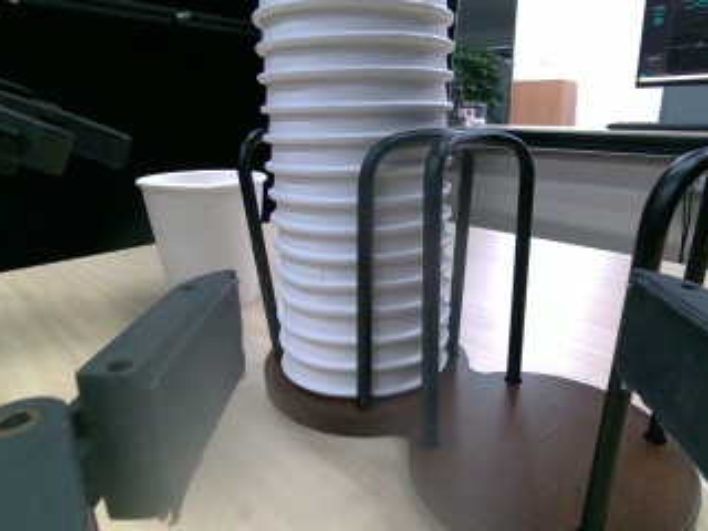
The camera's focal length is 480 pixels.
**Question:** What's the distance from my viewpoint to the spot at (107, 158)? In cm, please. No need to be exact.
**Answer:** 34 centimeters

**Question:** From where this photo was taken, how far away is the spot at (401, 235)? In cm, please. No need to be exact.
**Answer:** 20 centimeters

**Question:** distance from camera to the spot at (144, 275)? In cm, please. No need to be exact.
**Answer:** 44 centimeters

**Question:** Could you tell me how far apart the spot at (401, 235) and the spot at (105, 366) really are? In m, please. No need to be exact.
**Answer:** 0.15 meters

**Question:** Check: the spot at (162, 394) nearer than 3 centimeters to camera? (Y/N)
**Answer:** N

